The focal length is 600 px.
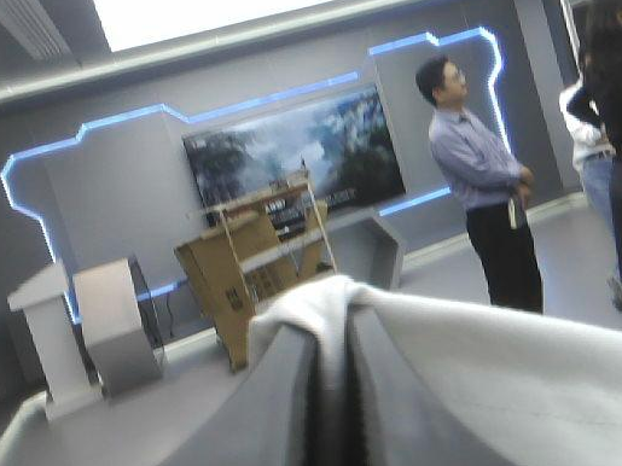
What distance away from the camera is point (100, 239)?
5.120 m

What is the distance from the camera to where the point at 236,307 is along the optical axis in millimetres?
4469

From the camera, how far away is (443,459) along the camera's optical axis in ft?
0.226

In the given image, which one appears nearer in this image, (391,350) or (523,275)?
(391,350)

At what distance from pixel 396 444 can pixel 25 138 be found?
559.9cm

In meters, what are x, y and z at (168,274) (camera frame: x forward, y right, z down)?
(5.230, -1.223, 0.354)

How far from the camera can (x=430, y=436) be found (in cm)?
7.4

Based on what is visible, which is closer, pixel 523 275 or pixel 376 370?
pixel 376 370

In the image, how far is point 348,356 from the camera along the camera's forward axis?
0.100 metres

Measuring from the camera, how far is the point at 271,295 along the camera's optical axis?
15.178 ft

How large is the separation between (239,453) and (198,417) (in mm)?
3858

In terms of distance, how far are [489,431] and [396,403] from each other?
5.6cm

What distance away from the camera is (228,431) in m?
0.076

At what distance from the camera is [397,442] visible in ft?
0.238

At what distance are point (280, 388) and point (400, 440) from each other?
2.0cm

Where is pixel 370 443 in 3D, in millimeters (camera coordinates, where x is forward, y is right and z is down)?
(74, 7, 25)
